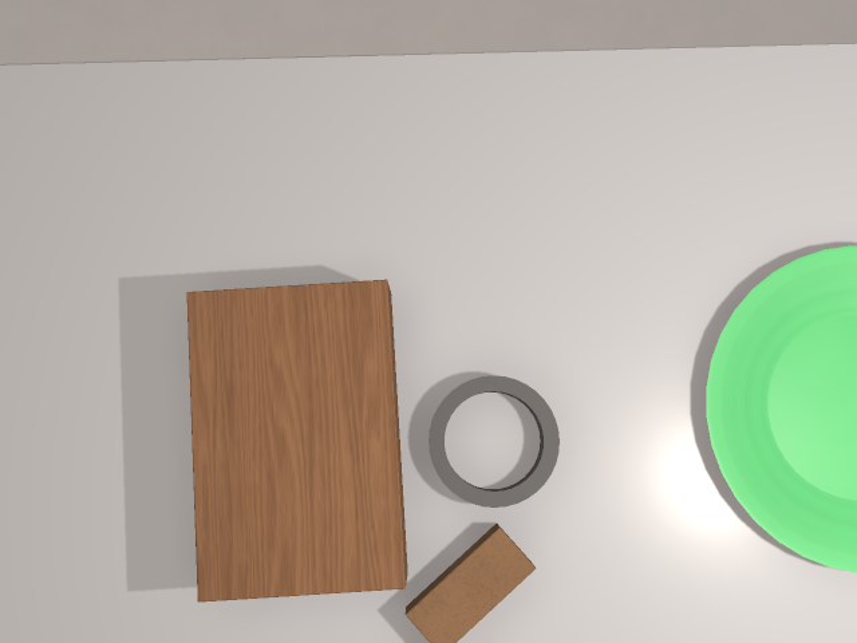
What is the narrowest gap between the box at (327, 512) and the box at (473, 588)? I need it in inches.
0.7 in.
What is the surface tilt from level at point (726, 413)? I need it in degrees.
18°.
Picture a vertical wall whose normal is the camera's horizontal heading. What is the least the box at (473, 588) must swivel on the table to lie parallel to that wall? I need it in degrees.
42°.
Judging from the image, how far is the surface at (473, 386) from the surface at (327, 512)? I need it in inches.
5.8 in.
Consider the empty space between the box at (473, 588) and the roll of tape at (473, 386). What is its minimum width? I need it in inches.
0.5 in.
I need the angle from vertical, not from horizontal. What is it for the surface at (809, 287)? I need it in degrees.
72°.
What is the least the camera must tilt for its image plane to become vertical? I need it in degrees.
84°.
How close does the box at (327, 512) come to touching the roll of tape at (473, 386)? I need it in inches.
0.9 in.
